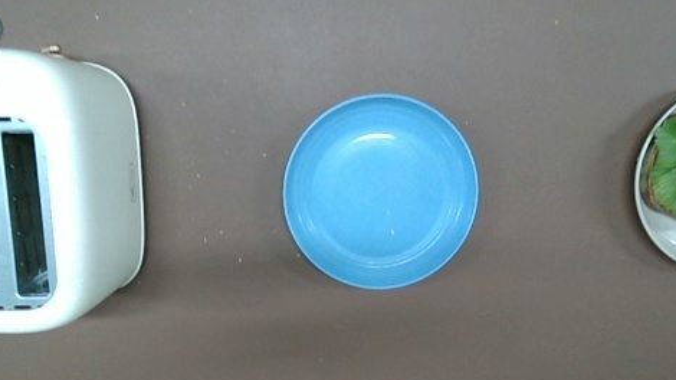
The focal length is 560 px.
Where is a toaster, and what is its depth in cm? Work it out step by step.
Pixel: (23, 148)
Opposite edges: (21, 51), (31, 331)
Apparent size = √((31 − 21)² + (331 − 51)²) = 280 px
Physical size ≈ 21.6 cm
Depth = focal length × physical size / apparent size = 560 × 21.6 / 280 = 43.2 cm
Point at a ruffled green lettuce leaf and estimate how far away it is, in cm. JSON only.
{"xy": [673, 174], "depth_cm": 55.8}
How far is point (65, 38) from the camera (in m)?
0.556
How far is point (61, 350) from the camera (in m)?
0.611
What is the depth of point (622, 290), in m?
0.608
